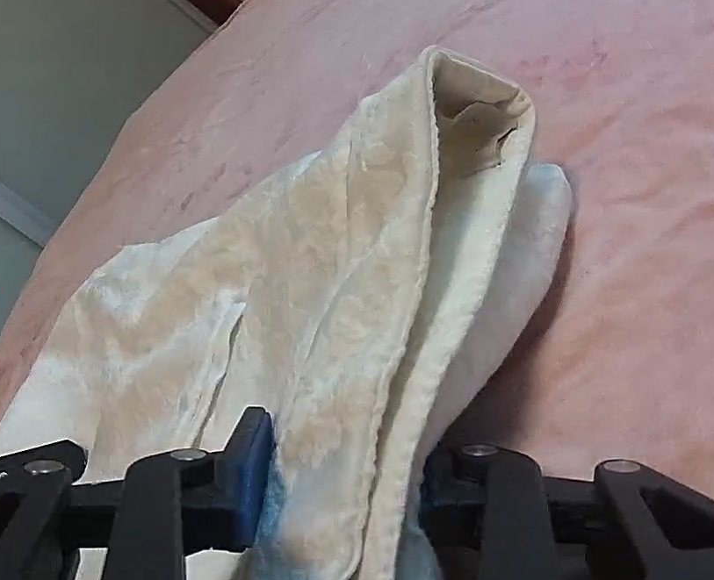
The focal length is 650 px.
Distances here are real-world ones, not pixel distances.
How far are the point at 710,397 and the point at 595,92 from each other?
4.59 inches

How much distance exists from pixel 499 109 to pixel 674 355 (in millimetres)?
68

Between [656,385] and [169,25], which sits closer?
[656,385]

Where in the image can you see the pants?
(304,281)

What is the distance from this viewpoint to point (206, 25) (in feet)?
5.41

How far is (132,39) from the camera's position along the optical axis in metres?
1.47

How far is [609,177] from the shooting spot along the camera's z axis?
0.543 ft

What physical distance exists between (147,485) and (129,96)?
1498 millimetres

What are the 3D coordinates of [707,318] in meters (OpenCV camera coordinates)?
(0.072, 0.006, 0.120)

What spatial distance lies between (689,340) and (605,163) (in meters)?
0.07

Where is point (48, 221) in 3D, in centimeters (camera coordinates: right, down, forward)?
(-60.5, -13.3, 117.0)

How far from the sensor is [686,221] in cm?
13.8

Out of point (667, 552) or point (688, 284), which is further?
point (688, 284)

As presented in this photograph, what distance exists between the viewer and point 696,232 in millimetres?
134

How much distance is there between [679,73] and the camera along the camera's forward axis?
0.543 ft

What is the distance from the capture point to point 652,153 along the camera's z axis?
0.520 ft

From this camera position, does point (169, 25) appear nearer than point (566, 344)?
No

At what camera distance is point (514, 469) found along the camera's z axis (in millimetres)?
96
